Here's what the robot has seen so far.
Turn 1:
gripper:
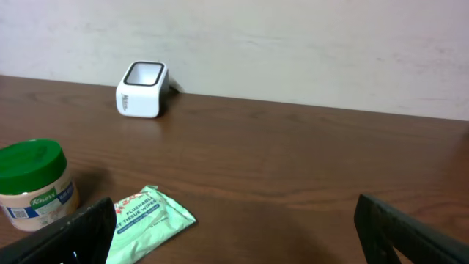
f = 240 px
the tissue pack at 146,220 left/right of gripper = left
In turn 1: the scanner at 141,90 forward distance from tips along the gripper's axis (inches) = 15.0
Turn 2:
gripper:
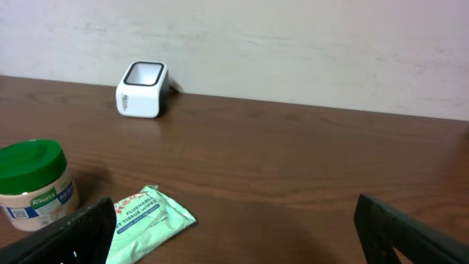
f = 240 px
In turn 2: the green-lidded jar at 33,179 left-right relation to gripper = left
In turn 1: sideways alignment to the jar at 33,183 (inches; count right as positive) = -7.5
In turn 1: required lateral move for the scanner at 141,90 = left
